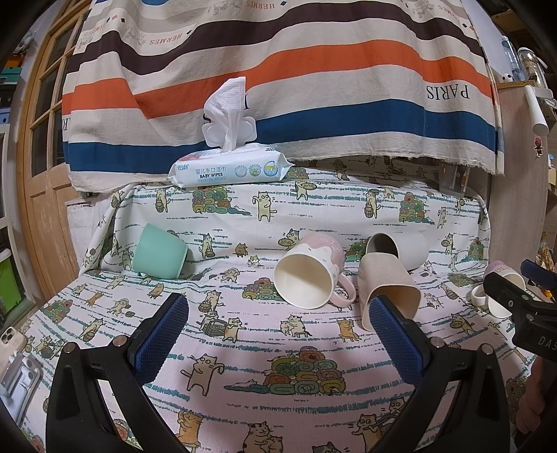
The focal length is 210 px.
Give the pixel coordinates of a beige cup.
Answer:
(386,289)

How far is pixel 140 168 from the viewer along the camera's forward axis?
14.13 inches

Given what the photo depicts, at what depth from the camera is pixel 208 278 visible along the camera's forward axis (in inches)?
13.64

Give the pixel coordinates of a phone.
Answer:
(12, 343)

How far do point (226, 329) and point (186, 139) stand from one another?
379 mm

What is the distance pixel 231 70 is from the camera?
34.4 centimetres

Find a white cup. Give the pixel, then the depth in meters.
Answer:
(400, 249), 0.302 meters

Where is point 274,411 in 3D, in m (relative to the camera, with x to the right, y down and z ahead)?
(-0.002, 0.148, 0.132)

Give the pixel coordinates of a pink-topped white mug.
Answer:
[498,308]

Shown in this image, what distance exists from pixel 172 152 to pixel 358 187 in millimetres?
378

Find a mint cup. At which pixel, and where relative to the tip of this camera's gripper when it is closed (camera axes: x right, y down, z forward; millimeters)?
[160,252], offset (-197, -1, 192)

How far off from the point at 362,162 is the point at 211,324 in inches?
19.47

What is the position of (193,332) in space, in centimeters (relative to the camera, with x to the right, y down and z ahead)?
(-9.9, 11.8, 21.9)

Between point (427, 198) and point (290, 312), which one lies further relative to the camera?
point (427, 198)

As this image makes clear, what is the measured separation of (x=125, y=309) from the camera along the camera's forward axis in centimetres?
24.1

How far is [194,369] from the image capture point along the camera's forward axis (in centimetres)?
16.9

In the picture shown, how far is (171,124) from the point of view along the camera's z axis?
362mm

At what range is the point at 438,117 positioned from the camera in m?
0.329

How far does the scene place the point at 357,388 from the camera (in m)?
0.149

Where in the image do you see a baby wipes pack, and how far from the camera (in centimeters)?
(229,167), 33.7 centimeters

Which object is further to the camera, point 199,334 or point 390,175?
point 390,175

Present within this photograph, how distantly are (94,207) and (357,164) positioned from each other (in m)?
0.639
